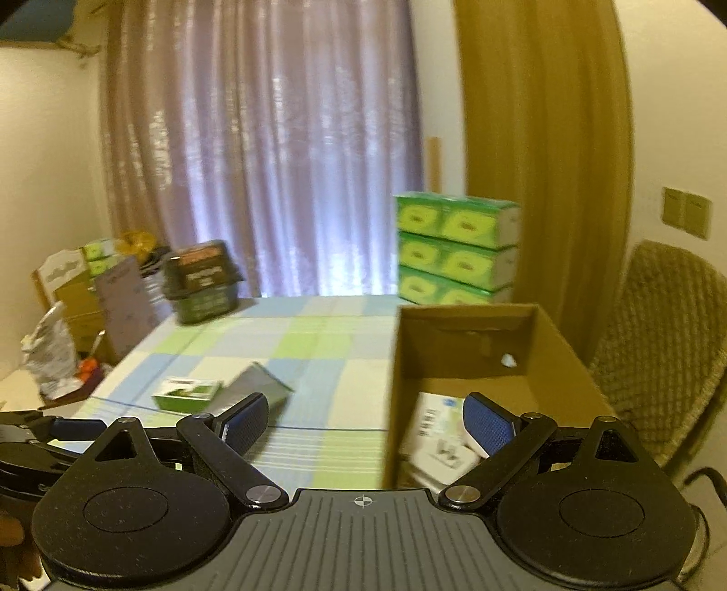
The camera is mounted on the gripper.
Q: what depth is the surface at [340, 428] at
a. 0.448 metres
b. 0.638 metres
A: a.
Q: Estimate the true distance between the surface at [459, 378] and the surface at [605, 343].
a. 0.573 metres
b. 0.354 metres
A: a.
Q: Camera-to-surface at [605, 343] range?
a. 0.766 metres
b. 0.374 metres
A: a.
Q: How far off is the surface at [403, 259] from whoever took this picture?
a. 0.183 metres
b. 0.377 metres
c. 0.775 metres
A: c.
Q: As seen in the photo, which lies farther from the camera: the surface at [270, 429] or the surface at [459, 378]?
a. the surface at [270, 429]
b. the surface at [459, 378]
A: b.
